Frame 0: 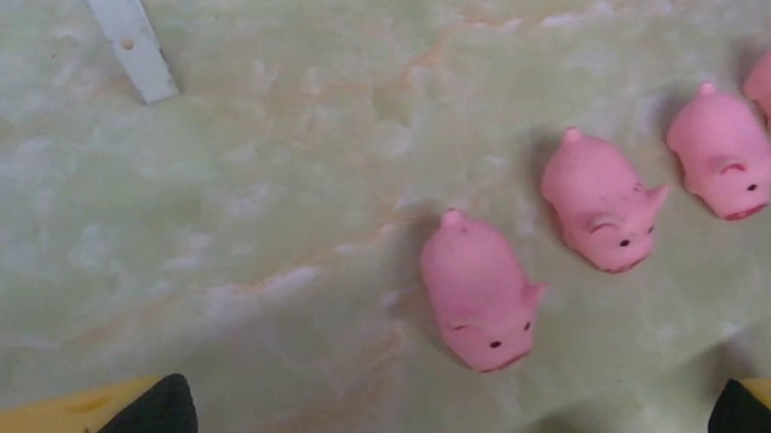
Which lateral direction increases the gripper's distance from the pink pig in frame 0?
left

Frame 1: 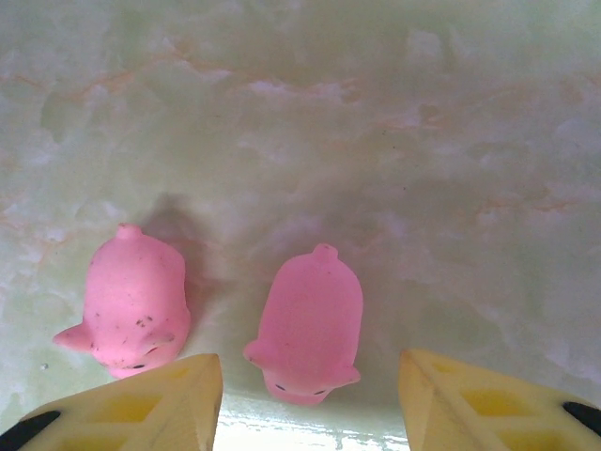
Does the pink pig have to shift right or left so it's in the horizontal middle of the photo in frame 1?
right

